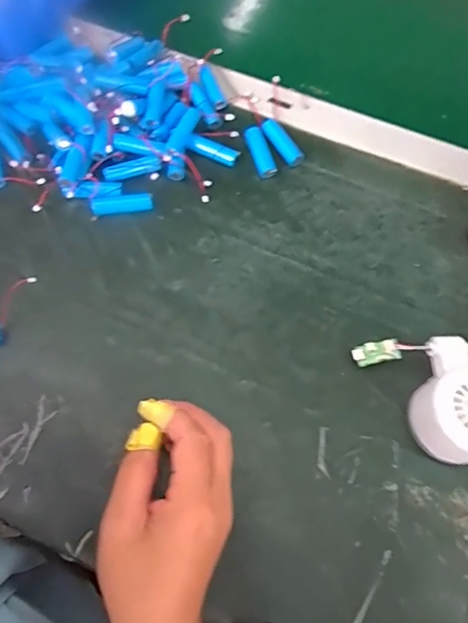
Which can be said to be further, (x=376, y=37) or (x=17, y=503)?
(x=376, y=37)

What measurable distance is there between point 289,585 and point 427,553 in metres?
0.10

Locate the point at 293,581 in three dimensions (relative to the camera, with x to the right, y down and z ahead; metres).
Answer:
(0.038, 0.175, 0.332)

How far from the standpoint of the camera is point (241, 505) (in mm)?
350

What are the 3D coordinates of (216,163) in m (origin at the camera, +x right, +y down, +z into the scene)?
(-0.016, -0.138, 0.454)

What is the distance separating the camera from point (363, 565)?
0.34 m

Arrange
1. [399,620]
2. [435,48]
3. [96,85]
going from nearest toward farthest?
[399,620] < [96,85] < [435,48]

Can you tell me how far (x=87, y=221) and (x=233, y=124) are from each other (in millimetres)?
163

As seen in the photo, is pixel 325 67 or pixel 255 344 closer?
pixel 255 344

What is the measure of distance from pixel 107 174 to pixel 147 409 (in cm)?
22.4

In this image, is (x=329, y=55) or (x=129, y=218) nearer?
(x=129, y=218)

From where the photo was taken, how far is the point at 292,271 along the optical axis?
0.42m

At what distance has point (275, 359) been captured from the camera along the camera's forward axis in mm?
387

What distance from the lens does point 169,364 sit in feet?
1.25

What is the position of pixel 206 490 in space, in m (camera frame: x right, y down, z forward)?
(-0.016, 0.101, 0.285)

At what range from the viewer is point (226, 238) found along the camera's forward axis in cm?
42.8

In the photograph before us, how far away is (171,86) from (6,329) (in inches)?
10.62

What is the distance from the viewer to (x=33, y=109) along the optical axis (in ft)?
1.47

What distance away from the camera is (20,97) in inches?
18.01

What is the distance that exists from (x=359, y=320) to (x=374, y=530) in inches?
5.98

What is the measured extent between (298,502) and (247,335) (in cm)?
12.5

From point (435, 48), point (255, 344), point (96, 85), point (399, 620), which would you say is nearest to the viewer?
point (399, 620)

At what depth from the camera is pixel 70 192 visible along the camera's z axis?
41.7cm
